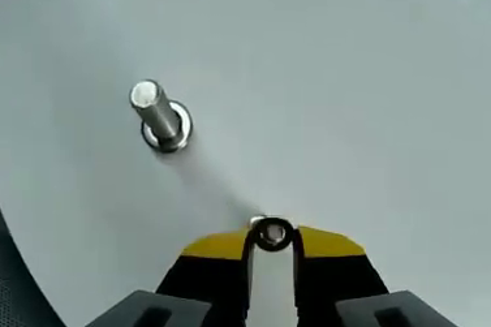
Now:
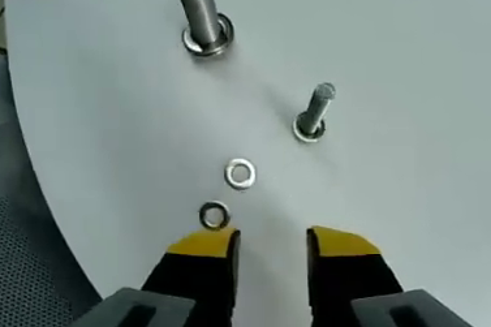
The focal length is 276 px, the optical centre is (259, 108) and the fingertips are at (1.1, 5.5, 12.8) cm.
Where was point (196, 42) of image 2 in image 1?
[155, 136]
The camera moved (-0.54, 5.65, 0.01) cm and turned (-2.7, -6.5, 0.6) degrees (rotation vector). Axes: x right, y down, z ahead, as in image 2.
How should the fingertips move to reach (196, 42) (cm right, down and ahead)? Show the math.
Match in image 1: (155, 136)
Lens distortion: small
Corrected for the turn = (155, 136) rotated by (2.7, 6.5, -0.6) degrees = (190, 123)
Disparity in y = 123 - 42 = 81 px
Pixels from centre = 123 - 108 = 15 px
Depth = (focal length * move down - pixels from centre * move ahead) / disparity = (276 * 5.65 - 15 * 0.01) / 81 = (1559.4 - 0.15) / 81 = 1559.25 / 81 = 19.2 cm
Right of the camera ~ -4.7 cm
Down from the camera ~ -4.8 cm
Offset = (right, down, depth) - fingertips = (-4.7, -4.8, 19.2) - (1.1, 5.5, 12.8) = (-5.8, -10.3, 6.4) cm
Would closing now pinch that exact spot? no
